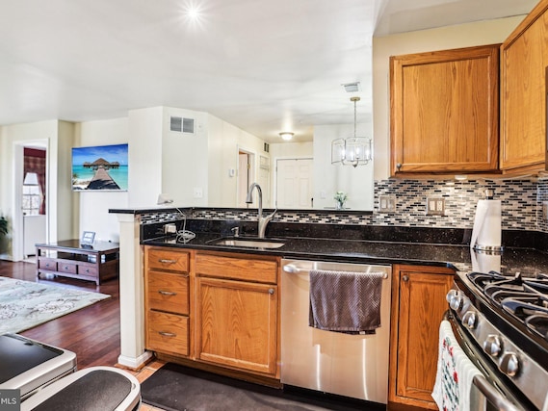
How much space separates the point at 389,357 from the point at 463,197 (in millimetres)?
1175

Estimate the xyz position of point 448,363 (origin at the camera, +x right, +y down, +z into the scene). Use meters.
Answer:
(0.64, 0.58, 1.16)

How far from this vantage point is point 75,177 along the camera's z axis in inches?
191

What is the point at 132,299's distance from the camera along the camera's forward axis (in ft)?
6.94

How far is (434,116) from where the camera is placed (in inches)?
72.8

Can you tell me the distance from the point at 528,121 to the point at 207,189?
3498 mm

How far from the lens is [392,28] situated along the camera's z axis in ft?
6.97

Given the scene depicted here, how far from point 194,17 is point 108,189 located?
11.4ft

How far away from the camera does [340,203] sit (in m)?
4.89

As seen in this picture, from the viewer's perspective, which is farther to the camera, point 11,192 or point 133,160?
point 11,192

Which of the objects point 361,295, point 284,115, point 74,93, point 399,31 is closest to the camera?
point 361,295

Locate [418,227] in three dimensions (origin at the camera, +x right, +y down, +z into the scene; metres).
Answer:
(1.01, 0.16, 2.19)

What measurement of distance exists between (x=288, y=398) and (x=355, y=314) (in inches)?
28.2

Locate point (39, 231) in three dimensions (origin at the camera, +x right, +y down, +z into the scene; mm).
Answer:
(-4490, 499, 5668)

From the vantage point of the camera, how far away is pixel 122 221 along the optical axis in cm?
210

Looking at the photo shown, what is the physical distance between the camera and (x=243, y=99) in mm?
3743

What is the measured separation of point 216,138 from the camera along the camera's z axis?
449cm

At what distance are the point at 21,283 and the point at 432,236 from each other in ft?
15.9

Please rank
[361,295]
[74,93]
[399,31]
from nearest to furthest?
1. [361,295]
2. [399,31]
3. [74,93]

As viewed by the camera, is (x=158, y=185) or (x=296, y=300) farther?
(x=158, y=185)

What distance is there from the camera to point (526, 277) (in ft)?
4.33

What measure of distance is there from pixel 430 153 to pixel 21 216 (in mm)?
6328

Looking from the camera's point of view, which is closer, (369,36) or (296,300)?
(296,300)
